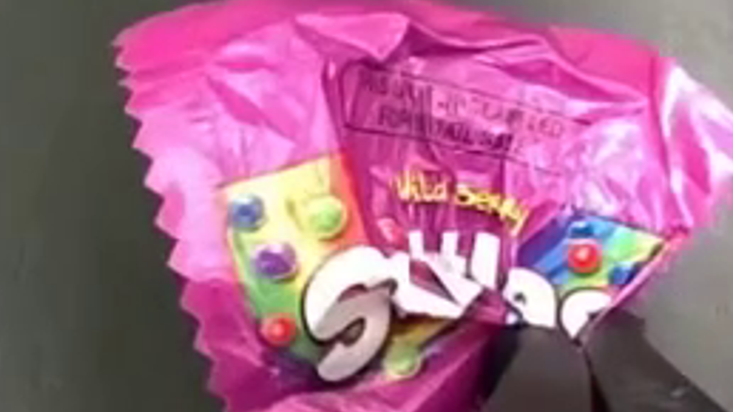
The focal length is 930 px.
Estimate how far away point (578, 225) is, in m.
0.10
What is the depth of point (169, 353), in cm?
11.4
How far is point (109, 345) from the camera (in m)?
0.11
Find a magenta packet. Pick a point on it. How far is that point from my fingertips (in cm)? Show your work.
Where the fingertips would meet: at (559, 368), depth ~ 10.9 cm
Magenta packet: at (438, 166), depth ~ 10.1 cm
Ahead = object depth - fingertip depth = 10.1 - 10.9 = -0.8 cm
Right of the fingertips ~ -1.4 cm
Down from the fingertips ~ -2.3 cm
Straight-line distance = sqrt(ahead**2 + right**2 + down**2) = sqrt((-0.8)**2 + (-1.4)**2 + (-2.3)**2) = 2.8 cm
